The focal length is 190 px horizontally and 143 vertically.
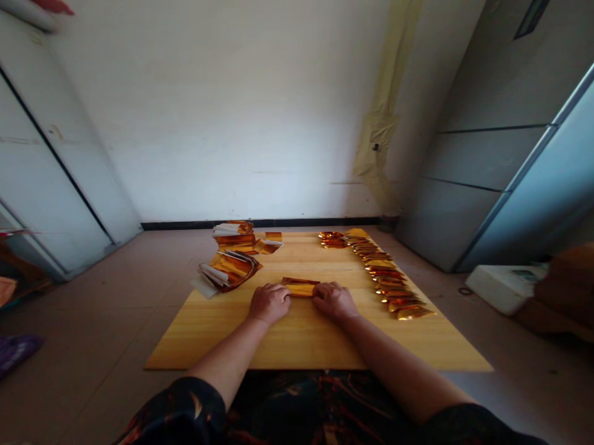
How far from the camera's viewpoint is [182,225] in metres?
1.902

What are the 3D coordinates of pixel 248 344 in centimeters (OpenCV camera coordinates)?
(-8.4, 27.8, 33.3)

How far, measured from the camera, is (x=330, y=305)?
427 millimetres

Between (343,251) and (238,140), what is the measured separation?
146.4cm

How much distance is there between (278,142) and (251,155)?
0.261 m

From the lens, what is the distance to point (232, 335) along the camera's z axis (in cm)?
34.0

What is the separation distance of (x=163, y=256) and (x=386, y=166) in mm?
2147

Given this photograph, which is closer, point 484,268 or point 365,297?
point 365,297

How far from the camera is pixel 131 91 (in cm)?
119.9

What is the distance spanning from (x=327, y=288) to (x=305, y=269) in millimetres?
157

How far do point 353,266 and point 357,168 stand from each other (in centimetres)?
135.5

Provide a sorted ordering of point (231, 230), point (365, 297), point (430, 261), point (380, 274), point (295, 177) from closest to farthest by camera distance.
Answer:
point (365, 297) < point (380, 274) < point (231, 230) < point (430, 261) < point (295, 177)

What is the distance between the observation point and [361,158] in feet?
5.333

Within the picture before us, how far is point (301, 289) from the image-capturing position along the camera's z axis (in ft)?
1.718

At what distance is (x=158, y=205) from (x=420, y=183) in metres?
2.226

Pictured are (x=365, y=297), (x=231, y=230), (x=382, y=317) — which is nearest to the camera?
(x=382, y=317)

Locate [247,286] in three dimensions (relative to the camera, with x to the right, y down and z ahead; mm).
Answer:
(-138, 233, 534)

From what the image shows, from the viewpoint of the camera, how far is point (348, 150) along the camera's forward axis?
62.43 inches

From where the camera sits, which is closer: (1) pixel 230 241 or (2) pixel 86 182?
(1) pixel 230 241

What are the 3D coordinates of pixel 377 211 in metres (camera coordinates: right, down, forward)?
(0.785, -0.142, 1.972)

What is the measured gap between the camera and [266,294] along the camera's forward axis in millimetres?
427

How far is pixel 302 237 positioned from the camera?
0.787 m

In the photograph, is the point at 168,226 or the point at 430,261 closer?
the point at 430,261
